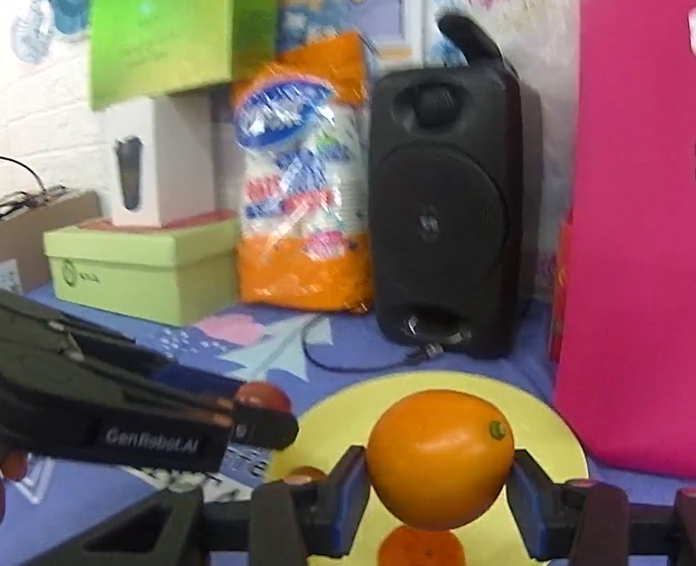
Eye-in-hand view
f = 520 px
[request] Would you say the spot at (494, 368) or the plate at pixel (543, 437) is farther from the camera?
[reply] The spot at (494, 368) lies farther out.
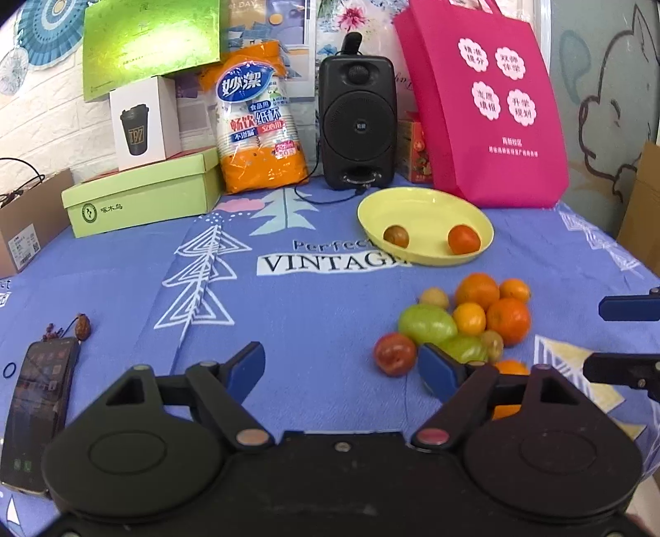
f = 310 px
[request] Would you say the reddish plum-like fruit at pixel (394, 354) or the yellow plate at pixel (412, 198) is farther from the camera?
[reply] The yellow plate lies farther out.
